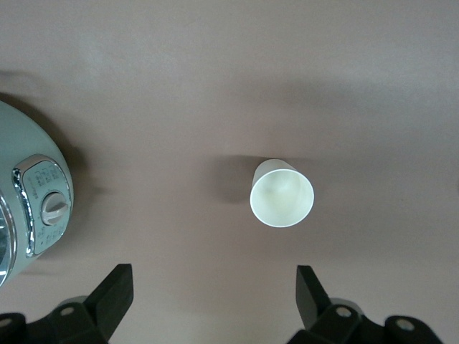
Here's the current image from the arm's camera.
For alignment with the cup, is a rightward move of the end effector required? yes
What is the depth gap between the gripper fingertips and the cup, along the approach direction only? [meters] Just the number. 0.244
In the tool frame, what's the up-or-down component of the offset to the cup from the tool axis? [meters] 0.015 up
